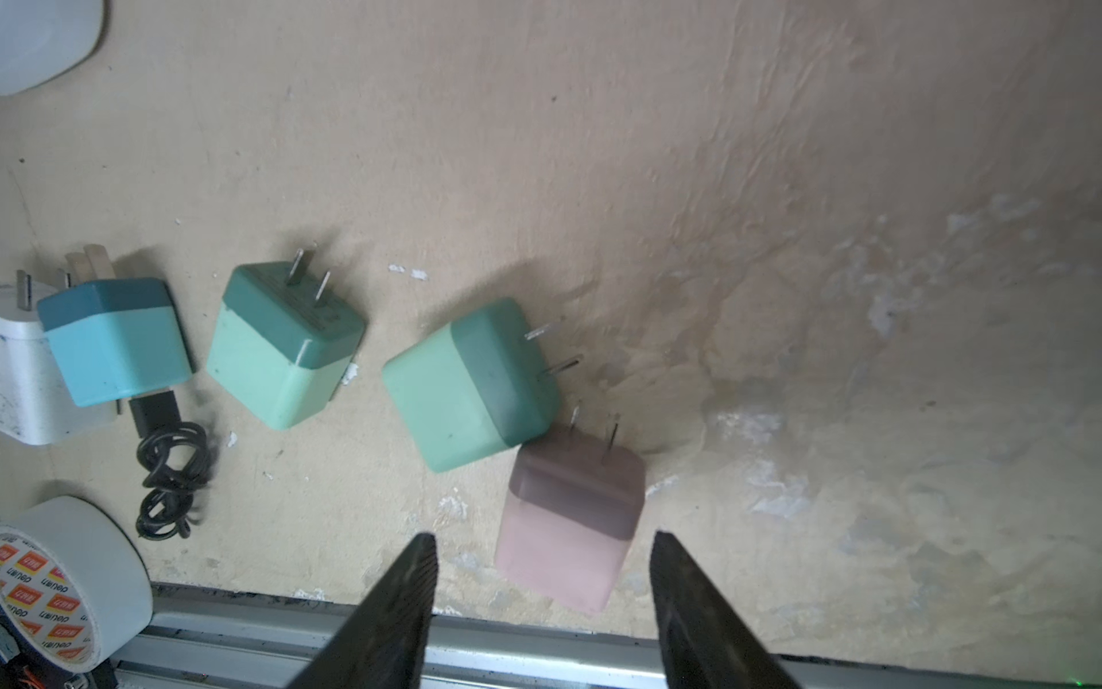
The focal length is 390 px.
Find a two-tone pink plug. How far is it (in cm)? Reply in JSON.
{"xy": [570, 513], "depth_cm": 11.2}
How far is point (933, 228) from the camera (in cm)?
10.3
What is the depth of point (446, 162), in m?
0.132
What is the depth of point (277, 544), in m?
0.192
